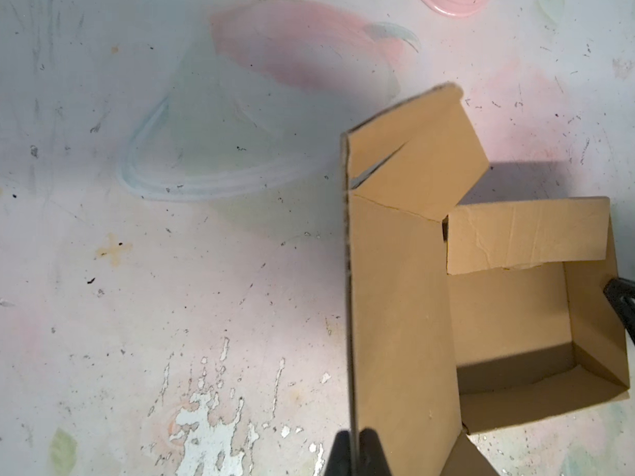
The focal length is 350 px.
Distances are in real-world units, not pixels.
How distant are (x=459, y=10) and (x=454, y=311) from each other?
26.8cm

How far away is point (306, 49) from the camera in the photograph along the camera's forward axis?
0.311 m

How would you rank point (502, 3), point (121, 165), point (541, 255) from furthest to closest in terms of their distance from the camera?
point (502, 3), point (121, 165), point (541, 255)

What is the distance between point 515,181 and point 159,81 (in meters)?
0.328

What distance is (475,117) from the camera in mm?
325

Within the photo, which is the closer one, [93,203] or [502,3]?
[93,203]

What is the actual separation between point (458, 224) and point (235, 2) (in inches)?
10.05

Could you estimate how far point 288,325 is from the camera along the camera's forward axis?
28.8cm

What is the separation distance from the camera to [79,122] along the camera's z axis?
285 millimetres

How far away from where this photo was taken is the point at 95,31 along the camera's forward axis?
0.960 ft

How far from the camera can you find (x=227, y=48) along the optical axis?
303mm

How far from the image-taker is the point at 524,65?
13.27 inches

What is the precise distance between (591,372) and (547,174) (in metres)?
0.182

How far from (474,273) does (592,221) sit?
102mm

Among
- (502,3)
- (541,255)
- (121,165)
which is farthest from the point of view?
(502,3)

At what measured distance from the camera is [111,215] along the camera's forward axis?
28.2 centimetres

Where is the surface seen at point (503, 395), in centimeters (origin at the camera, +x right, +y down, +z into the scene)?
(17.0, 13.4, 29.7)

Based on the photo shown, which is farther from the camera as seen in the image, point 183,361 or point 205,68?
point 205,68

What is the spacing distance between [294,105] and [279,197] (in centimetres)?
7.7

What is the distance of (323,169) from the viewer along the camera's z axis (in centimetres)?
30.3

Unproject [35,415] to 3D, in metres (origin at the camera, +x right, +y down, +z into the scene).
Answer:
(-0.196, 0.116, 0.265)

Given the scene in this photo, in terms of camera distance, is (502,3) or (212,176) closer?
(212,176)

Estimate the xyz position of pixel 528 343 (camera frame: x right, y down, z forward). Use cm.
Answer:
(20.1, 9.5, 30.9)
